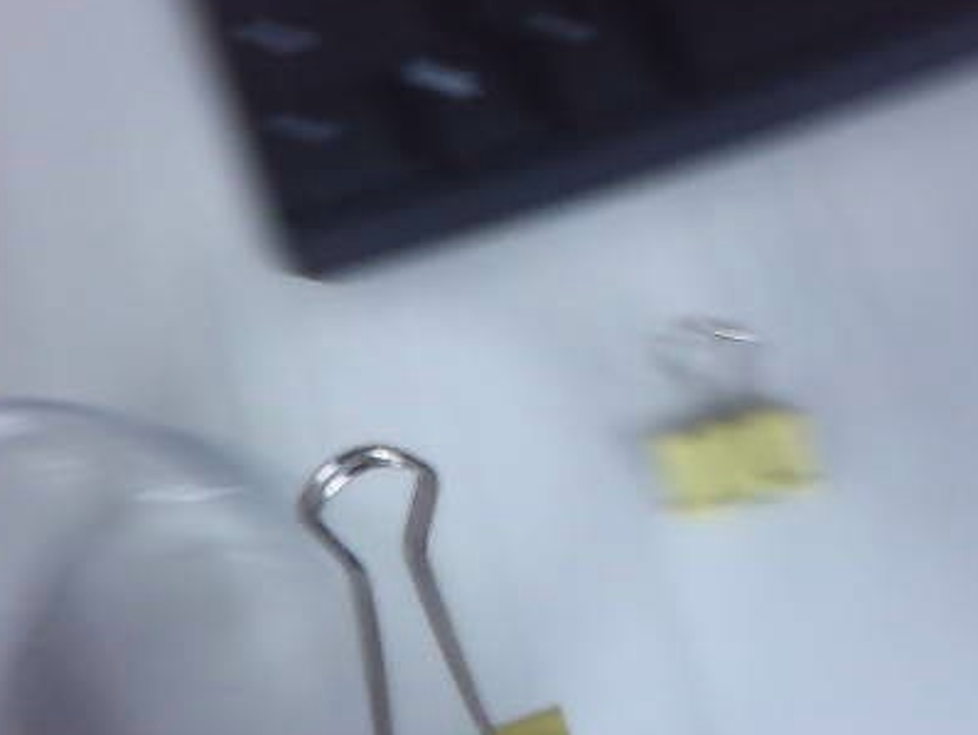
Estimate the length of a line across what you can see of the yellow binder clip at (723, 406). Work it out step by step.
Actual size: about 3.6 cm
Edge pixels: (706, 320), (743, 501)
Size in the image = sqrt((743 - 706)^2 + (501 - 320)^2) = 185 px
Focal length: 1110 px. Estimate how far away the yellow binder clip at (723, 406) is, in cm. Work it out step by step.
Depth = focal length * actual size / size in the image = 1110 * 3.6 / 185 = 21.6 cm
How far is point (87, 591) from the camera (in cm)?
21.7
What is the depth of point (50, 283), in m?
0.238
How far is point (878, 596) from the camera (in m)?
0.197
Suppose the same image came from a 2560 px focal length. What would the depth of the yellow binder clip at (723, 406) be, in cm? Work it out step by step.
Depth = focal length * actual size / size in the image = 2560 * 3.6 / 185 = 49.8 cm
